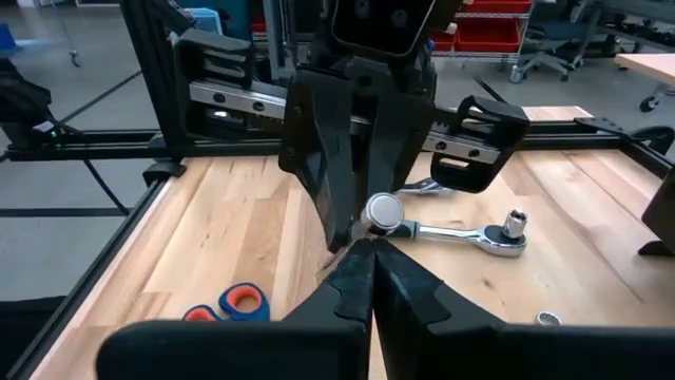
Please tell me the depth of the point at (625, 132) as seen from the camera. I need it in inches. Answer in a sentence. The distance from the camera to the point at (625, 132) is 22.2in.
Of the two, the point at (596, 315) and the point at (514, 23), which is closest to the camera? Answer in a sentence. Out of the point at (596, 315) and the point at (514, 23), closest to the camera is the point at (596, 315).
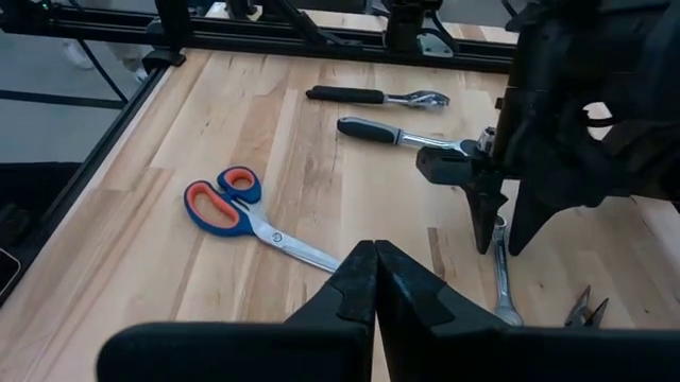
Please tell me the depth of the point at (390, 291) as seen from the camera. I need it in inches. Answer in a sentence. The distance from the camera to the point at (390, 291) is 3.1in.
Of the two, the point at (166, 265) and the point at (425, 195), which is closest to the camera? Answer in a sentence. Out of the point at (166, 265) and the point at (425, 195), closest to the camera is the point at (166, 265).
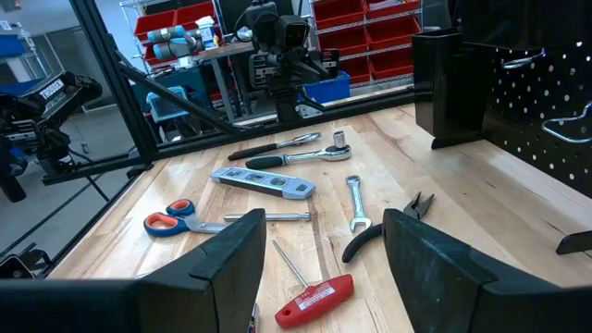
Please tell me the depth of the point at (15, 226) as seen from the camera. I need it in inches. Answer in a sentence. The distance from the camera to the point at (15, 226) is 98.0in.
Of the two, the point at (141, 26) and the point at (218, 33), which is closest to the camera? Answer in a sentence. Out of the point at (141, 26) and the point at (218, 33), closest to the camera is the point at (218, 33).
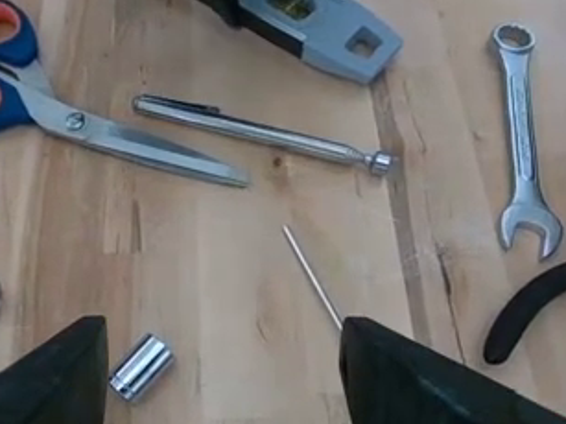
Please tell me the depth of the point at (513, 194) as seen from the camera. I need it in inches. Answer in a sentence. The distance from the camera to the point at (513, 194) is 11.7in.
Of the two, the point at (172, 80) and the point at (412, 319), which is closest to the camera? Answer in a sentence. Out of the point at (172, 80) and the point at (412, 319), closest to the camera is the point at (412, 319).
